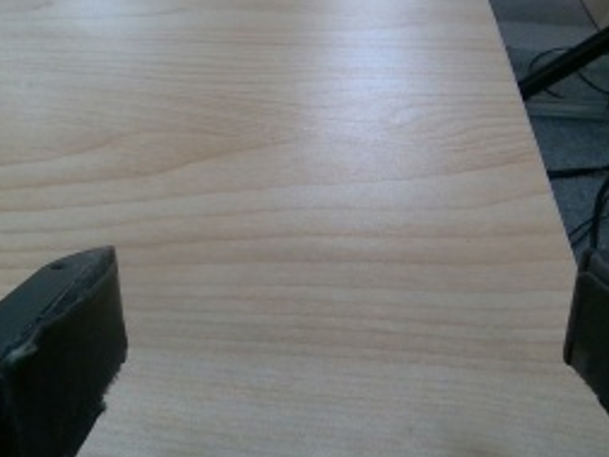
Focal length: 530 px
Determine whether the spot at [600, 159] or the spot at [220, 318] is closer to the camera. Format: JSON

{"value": "spot at [220, 318]"}

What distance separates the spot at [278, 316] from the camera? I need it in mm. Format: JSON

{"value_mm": 137}

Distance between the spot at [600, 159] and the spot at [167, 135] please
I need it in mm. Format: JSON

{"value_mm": 1487}

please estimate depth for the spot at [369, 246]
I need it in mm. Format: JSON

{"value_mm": 155}

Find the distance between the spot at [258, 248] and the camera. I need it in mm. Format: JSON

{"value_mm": 153}

